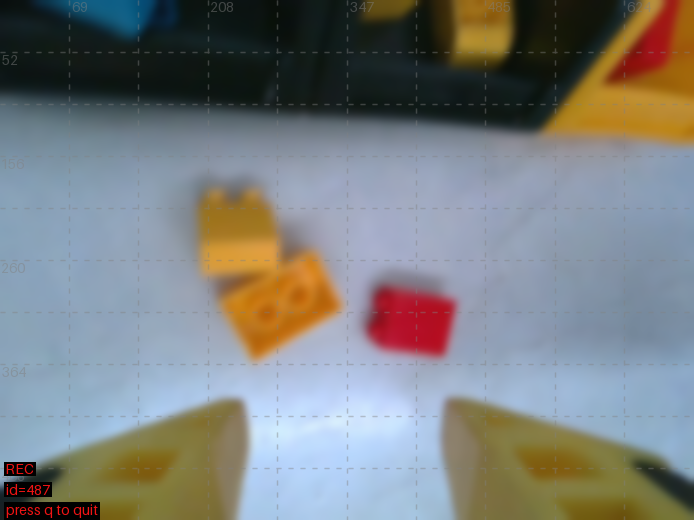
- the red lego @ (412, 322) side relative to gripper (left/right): right
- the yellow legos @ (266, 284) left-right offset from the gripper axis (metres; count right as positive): -0.033
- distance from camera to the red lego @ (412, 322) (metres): 0.219
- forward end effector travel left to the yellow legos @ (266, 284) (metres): 0.096
